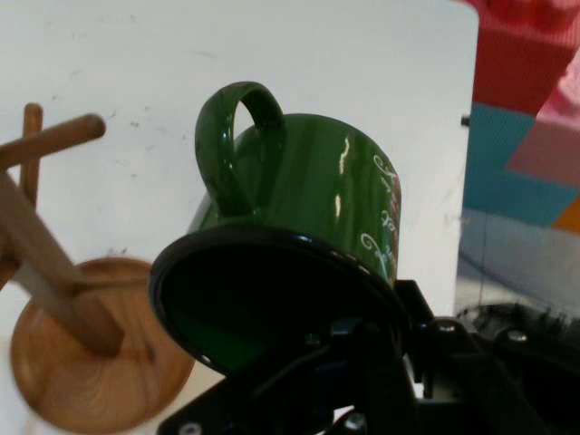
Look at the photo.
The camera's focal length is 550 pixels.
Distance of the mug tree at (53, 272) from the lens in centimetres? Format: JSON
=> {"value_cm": 30.8}
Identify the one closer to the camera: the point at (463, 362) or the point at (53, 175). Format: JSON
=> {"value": "point at (463, 362)"}
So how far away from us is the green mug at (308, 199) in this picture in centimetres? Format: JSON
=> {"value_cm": 15.7}
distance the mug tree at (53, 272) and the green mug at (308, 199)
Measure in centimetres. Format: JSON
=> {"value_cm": 20.7}
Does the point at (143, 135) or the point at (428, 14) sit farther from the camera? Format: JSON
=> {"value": "point at (428, 14)"}
